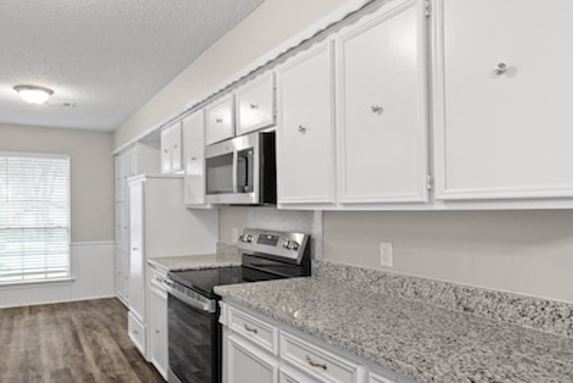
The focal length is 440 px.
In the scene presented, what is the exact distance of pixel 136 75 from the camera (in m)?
4.11

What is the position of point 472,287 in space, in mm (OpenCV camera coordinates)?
(721, 377, 1779)

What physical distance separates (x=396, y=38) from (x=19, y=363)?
3.98 metres

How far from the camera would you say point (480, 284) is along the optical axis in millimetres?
1764

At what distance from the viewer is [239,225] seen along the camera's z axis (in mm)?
3580

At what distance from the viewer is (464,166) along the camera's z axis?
1.47 metres

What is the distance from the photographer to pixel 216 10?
287 centimetres

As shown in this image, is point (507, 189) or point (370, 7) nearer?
point (507, 189)

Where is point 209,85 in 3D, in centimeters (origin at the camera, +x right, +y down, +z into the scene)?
(-63, -85, 350)

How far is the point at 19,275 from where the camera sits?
19.2ft

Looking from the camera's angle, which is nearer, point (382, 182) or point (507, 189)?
point (507, 189)

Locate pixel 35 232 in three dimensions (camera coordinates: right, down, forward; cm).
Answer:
(-367, 60, 605)

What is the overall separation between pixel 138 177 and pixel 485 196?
3110mm

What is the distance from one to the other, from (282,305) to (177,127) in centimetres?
257

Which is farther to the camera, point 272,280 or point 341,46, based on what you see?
point 272,280

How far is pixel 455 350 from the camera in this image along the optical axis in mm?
1337

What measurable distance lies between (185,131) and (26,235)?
3.77 meters

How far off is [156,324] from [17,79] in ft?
8.95

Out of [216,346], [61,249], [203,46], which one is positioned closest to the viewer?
[216,346]

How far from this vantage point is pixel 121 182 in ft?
20.3

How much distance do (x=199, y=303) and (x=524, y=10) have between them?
1.96 meters

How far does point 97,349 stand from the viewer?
406 cm

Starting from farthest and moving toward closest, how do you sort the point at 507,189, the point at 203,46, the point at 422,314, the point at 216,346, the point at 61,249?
1. the point at 61,249
2. the point at 203,46
3. the point at 216,346
4. the point at 422,314
5. the point at 507,189
